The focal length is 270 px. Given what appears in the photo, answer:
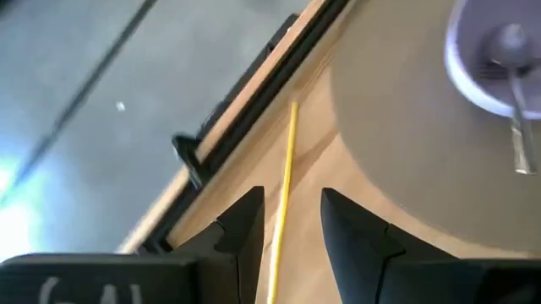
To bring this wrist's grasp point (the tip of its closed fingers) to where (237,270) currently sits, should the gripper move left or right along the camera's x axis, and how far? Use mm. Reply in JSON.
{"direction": "left", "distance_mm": 17}

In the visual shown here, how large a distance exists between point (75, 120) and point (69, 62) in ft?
1.247

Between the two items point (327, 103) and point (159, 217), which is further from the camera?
point (159, 217)

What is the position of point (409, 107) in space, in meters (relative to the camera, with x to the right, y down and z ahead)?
(0.162, -0.056, 0.323)

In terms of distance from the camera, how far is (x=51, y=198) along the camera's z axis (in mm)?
1548

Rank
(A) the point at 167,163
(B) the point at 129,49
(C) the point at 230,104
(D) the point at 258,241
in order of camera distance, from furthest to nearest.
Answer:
1. (B) the point at 129,49
2. (A) the point at 167,163
3. (C) the point at 230,104
4. (D) the point at 258,241

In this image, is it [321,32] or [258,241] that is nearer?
[258,241]

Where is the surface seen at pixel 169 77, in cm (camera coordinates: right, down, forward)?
(-53.5, -40.4, 141.6)

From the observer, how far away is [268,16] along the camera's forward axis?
4.245 feet

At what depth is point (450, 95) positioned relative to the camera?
31.3 cm

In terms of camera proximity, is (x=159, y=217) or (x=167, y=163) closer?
(x=159, y=217)

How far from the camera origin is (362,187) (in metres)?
0.328

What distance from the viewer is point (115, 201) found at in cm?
142.1

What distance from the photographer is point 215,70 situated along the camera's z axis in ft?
4.396

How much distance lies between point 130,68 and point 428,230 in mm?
1630

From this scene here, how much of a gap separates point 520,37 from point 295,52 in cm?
24.6

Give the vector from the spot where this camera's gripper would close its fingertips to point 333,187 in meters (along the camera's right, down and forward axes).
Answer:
(0.065, 0.020, 0.228)

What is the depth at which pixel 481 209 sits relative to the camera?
11.44 inches

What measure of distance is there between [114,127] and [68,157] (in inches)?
13.90

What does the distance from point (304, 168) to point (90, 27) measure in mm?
1881

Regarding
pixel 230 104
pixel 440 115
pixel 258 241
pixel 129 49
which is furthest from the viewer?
pixel 129 49

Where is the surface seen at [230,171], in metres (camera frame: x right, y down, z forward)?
(-0.058, 0.022, 0.378)

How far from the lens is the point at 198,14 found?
55.64 inches

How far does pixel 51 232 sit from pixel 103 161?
1.701 feet

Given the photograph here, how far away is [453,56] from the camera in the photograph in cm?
25.1

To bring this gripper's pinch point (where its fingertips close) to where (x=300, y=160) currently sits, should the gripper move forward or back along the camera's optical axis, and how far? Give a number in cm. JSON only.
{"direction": "forward", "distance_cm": 24.4}

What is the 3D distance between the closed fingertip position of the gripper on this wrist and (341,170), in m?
0.240
